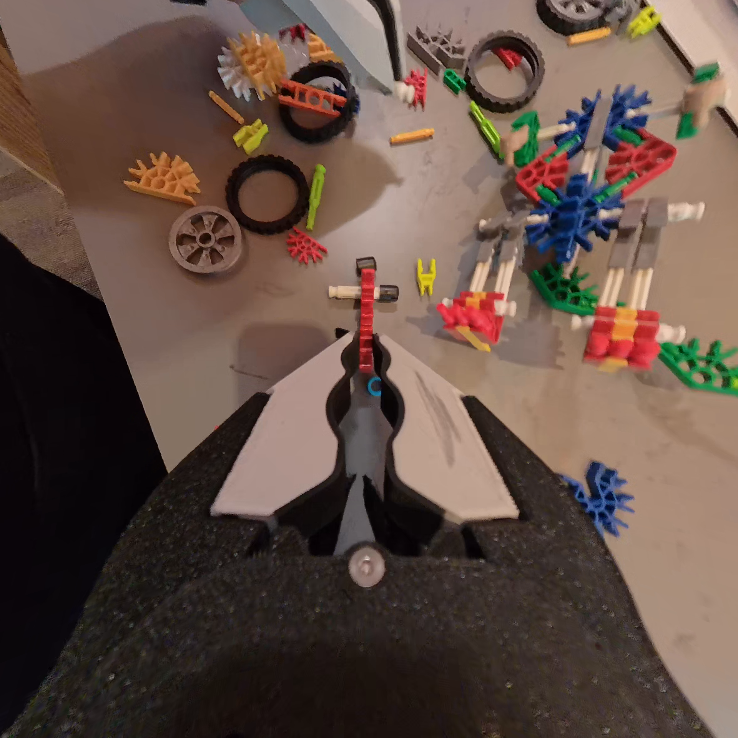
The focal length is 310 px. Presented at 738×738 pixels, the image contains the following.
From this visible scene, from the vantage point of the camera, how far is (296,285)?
0.559 feet

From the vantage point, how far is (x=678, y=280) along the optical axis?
0.173 meters

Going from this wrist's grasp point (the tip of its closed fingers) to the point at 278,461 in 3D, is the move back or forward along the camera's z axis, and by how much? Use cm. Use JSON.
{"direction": "back", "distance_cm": 7.8}

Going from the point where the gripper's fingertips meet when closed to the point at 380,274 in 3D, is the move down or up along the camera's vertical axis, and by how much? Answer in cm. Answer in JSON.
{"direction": "up", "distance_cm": 3.8}

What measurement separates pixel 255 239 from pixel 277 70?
99 mm

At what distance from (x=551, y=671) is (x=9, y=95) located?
0.891 m

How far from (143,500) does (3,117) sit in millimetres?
776

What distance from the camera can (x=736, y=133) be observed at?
18.4cm

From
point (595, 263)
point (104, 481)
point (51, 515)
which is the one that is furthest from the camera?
point (595, 263)

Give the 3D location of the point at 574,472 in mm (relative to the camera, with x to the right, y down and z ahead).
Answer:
(106, 53, 160)

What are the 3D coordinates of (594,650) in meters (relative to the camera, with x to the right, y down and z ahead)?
(0.031, 0.039, 0.043)

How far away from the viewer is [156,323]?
0.545 feet

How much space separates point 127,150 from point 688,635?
0.389 metres

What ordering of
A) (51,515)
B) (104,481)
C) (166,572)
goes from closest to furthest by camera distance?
(166,572)
(51,515)
(104,481)

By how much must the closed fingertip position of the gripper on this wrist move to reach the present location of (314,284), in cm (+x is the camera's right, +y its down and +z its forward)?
(-3.1, -3.2, 1.8)

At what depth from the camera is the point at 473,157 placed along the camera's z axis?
0.594 ft

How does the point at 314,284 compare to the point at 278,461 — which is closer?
the point at 278,461

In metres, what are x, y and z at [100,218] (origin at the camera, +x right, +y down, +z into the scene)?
(-0.149, -0.084, 0.172)

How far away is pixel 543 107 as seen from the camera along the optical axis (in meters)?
0.185

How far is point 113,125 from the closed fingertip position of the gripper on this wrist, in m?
0.196

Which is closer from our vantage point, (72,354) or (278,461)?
(278,461)

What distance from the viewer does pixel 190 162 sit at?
0.583ft

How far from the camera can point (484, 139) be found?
7.19 inches

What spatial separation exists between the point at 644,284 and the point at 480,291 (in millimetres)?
62

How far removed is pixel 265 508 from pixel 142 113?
239 millimetres

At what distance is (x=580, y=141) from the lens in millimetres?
153

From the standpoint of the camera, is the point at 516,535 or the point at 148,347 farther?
the point at 148,347
